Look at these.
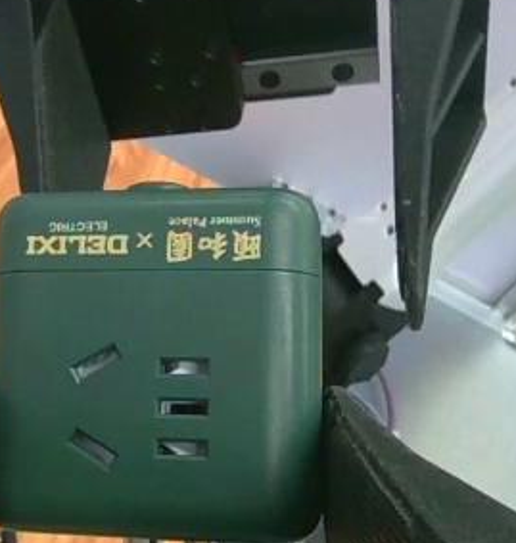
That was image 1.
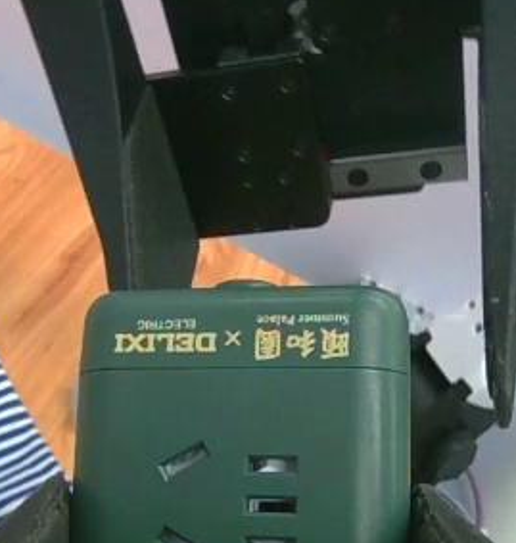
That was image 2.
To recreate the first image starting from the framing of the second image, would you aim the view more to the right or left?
right

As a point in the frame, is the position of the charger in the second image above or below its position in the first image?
below

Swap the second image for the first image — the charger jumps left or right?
left

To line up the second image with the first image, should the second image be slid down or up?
up

